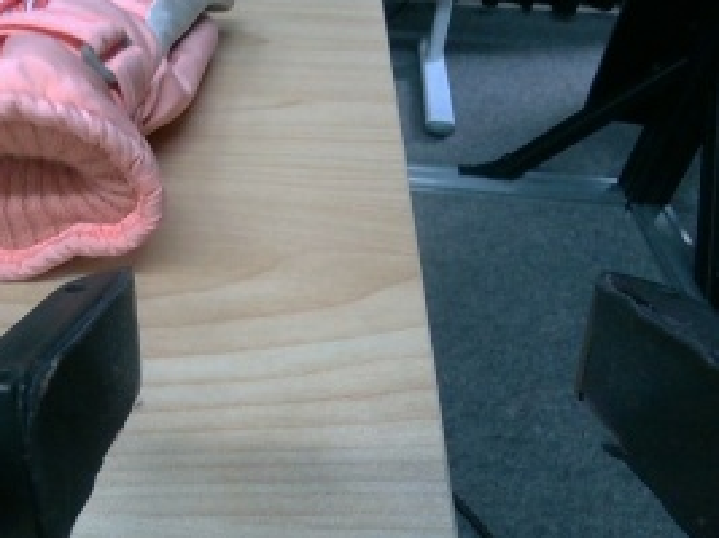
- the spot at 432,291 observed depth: 1.052 m
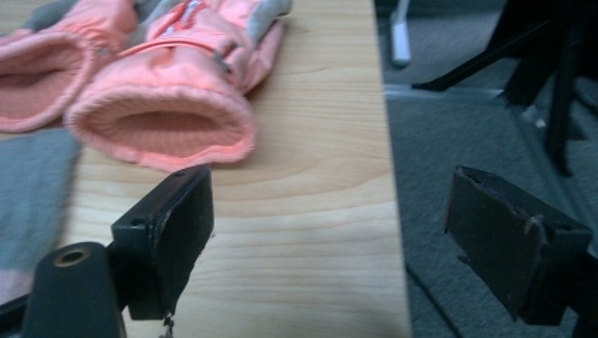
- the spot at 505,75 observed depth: 1.255 m
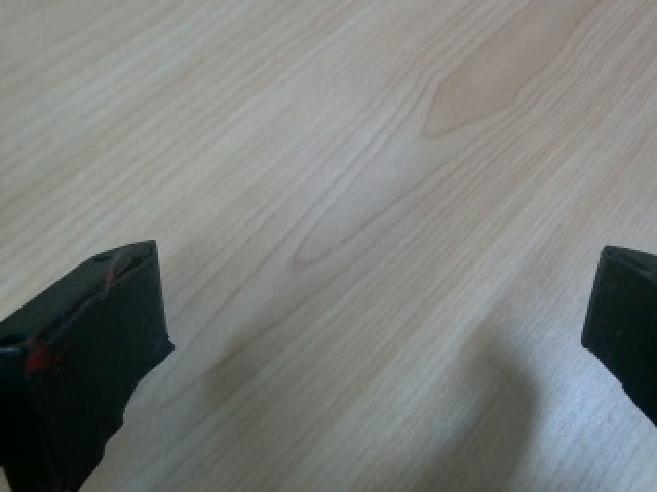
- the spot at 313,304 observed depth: 0.116 m
